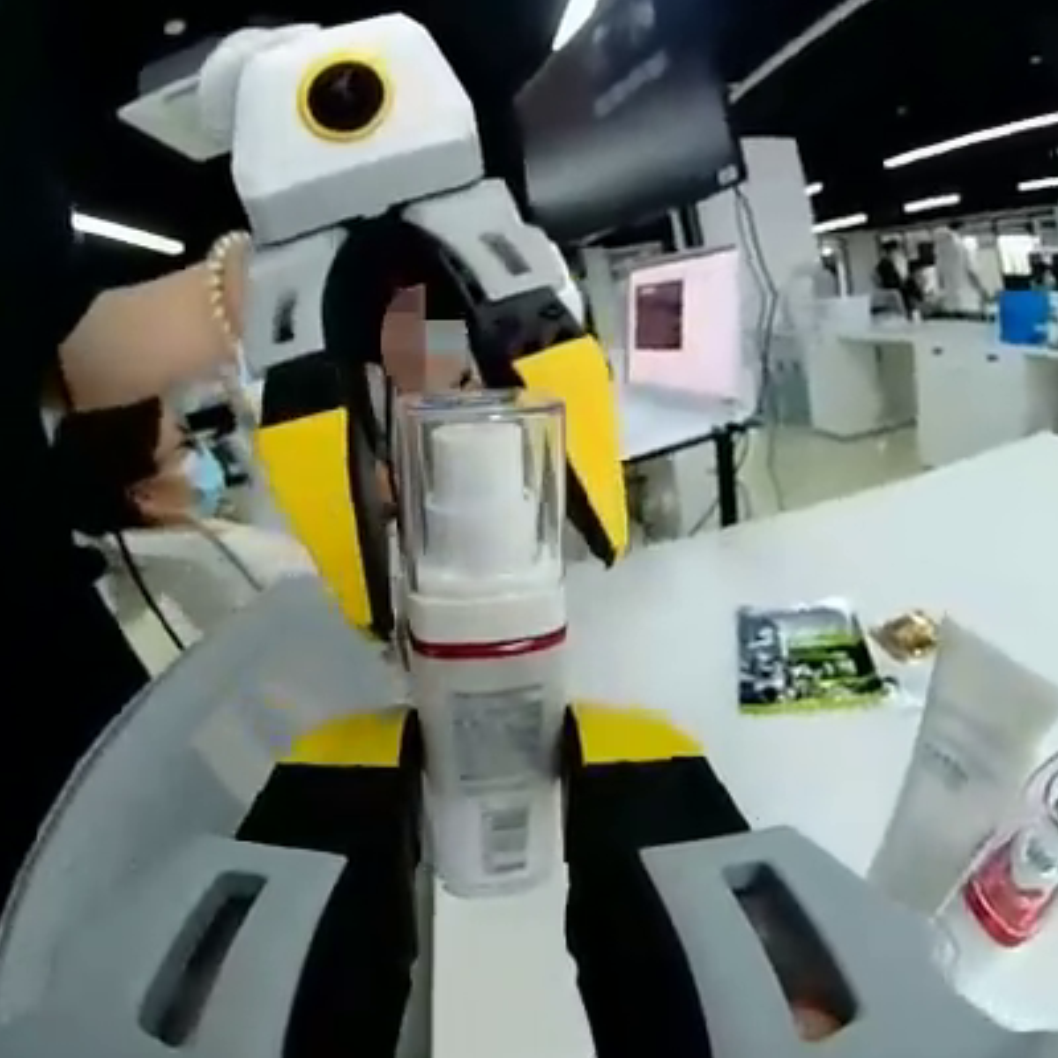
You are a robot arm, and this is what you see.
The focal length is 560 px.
> Not the length, the width: how wide is the pump bottle at <488, 633>? No need to be exact.
3 cm
> how far the green sachet at <800, 651> from the pump bottle at <488, 633>
No need to be exact.
43 cm
